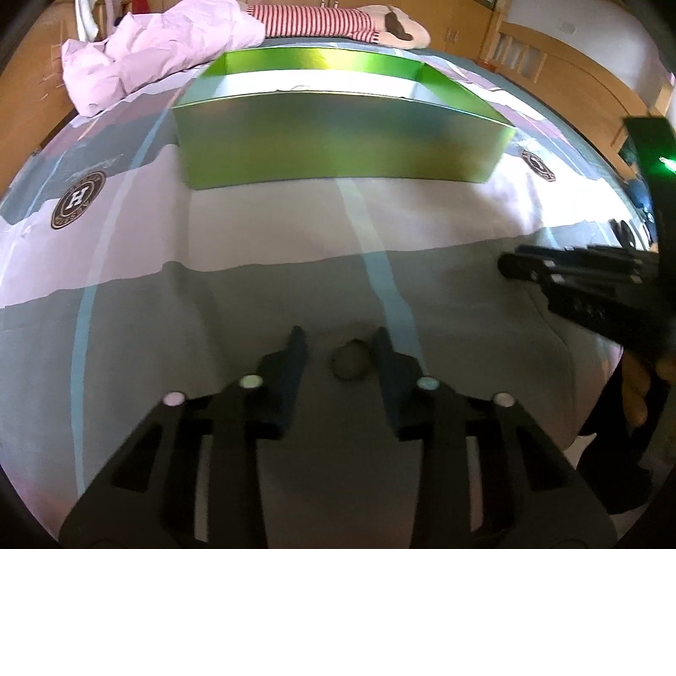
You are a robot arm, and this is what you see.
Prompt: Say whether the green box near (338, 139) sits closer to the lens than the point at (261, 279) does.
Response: No.

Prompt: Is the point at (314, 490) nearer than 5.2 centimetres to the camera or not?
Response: No.

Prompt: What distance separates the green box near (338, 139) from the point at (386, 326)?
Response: ~12.8 centimetres.

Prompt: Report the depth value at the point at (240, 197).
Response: ~17.5 centimetres.

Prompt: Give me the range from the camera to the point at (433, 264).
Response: ~16.3 centimetres.

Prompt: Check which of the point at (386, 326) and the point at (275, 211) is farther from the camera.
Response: The point at (275, 211).

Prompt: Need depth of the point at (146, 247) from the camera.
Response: ~14.2 centimetres.

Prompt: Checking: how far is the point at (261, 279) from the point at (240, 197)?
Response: ~7.3 centimetres.

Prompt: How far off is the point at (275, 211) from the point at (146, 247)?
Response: ~9.6 centimetres.

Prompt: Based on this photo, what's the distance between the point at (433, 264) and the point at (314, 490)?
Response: ~14.9 centimetres.

